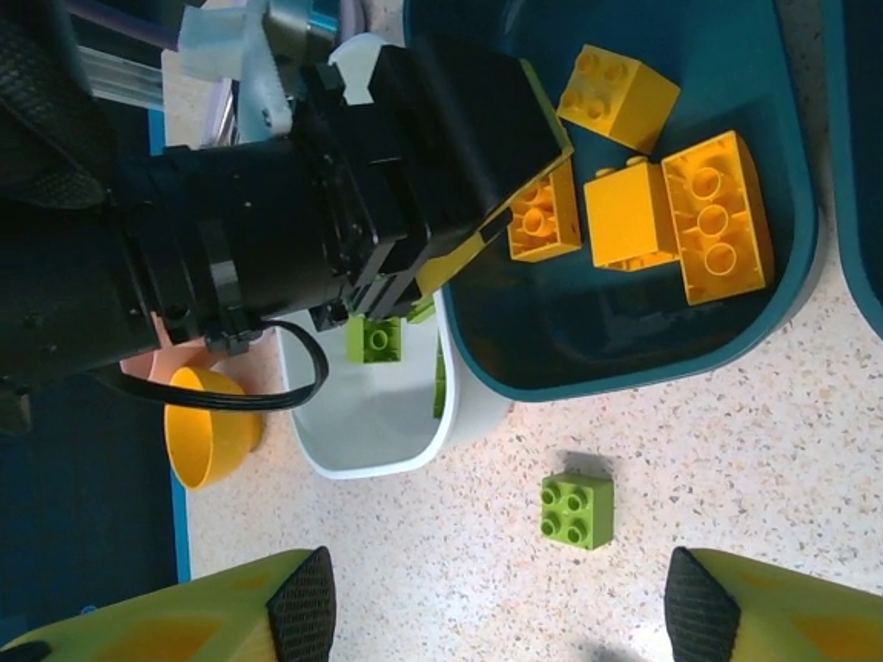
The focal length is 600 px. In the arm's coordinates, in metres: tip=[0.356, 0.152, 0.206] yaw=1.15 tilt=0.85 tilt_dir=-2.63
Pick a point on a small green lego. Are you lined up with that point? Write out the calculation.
Small green lego: pixel (578, 503)
Going straight down, the gripper lands at: (832, 440)
Offset right in the picture ≈ -0.109 m
Offset up in the picture ≈ -0.037 m
Picture right, in the arm's axes = (cos(yaw), sin(yaw)) = (cos(1.15), sin(1.15)) = (0.408, 0.913)
Picture up, in the arm's axes = (-sin(yaw), cos(yaw)) = (-0.913, 0.408)
Move = offset right × picture right + offset up × picture up = -0.109 × (0.408, 0.913) + (-0.037) × (-0.913, 0.408) = (-0.011, -0.115) m
Goal = tip + move = (0.356, 0.152) + (-0.011, -0.115) = (0.345, 0.037) m
Length of the move = √((-0.011)² + (-0.115)²) = 0.116 m
Lined up (within 0.02 m)? 0.116 ≥ 0.02, so no
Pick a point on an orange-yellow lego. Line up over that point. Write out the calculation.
Orange-yellow lego: pixel (711, 178)
Going straight down, the gripper lands at: (832, 440)
Offset right in the picture ≈ -0.037 m
Offset up in the picture ≈ 0.106 m
Picture right, in the arm's axes = (cos(yaw), sin(yaw)) = (cos(1.15), sin(1.15)) = (0.408, 0.913)
Picture up, in the arm's axes = (-sin(yaw), cos(yaw)) = (-0.913, 0.408)
Move = offset right × picture right + offset up × picture up = -0.037 × (0.408, 0.913) + 0.106 × (-0.913, 0.408) = (-0.112, 0.009) m
Goal = tip + move = (0.356, 0.152) + (-0.112, 0.009) = (0.244, 0.161) m
Length of the move = √((-0.112)² + 0.009²) = 0.112 m
Lined up before moving (within 0.02 m)? 0.112 ≥ 0.02, so no
